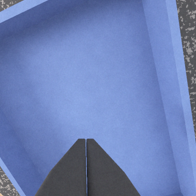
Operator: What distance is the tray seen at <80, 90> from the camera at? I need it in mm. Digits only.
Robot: 177
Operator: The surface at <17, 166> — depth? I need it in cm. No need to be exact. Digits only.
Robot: 17
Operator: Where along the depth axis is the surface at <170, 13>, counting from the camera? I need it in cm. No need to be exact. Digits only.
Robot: 12
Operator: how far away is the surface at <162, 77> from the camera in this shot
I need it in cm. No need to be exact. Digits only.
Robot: 17
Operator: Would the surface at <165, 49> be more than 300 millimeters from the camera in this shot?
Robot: no
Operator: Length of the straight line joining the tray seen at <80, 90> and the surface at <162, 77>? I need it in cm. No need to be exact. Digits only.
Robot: 9
